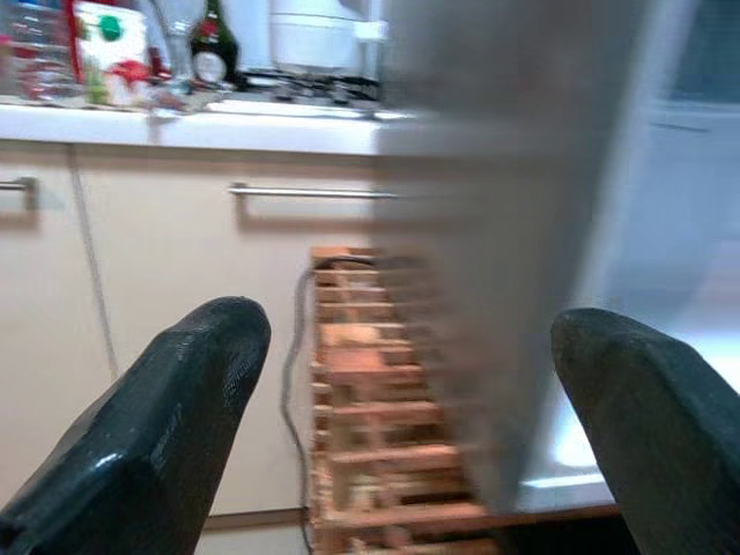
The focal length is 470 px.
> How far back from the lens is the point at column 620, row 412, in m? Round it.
0.08
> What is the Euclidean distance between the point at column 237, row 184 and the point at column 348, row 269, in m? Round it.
0.18
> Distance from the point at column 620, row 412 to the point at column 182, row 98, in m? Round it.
0.56
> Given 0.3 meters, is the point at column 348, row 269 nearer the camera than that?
Nope
